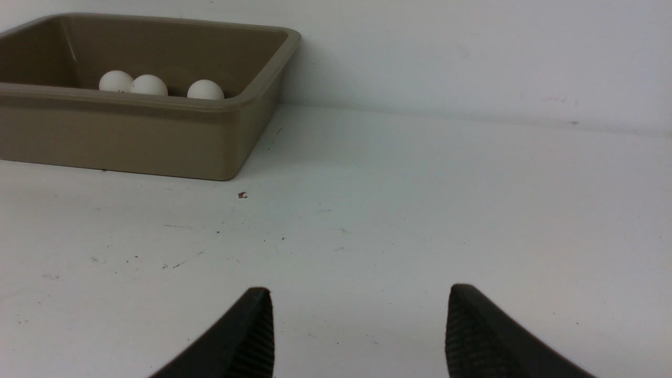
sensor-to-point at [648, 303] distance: 33 cm.
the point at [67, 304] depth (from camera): 32 cm.
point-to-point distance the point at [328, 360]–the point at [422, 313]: 7 cm.
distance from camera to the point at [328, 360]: 29 cm.
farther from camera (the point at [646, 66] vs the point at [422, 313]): The point at [646, 66].
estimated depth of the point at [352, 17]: 53 cm.
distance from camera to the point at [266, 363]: 11 cm.
